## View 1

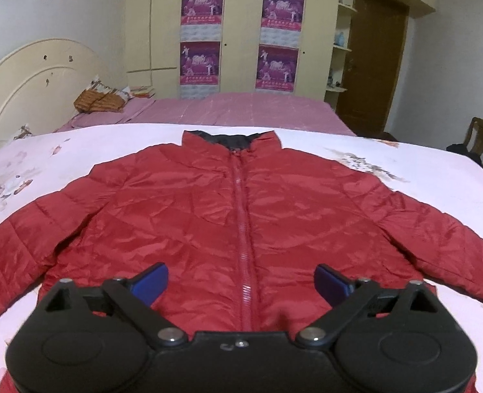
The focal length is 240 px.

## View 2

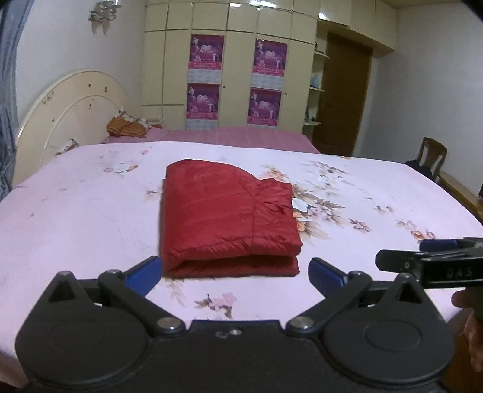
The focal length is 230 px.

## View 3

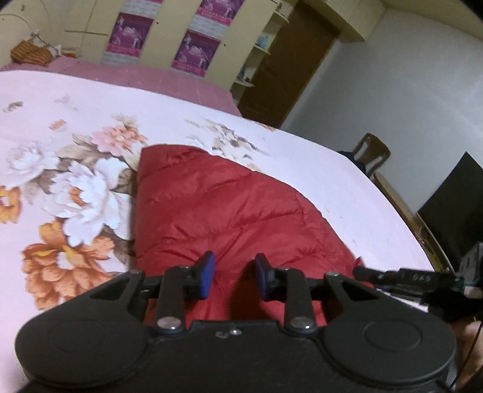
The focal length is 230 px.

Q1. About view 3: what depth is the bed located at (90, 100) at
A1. 0.33 metres

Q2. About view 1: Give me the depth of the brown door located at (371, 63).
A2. 2.25 metres

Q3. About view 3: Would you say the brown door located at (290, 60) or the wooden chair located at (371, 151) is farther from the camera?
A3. the brown door

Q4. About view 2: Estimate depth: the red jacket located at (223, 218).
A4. 0.34 metres

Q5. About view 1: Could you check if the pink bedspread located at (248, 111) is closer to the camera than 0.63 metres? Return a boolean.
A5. false

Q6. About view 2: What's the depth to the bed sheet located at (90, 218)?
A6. 0.39 metres

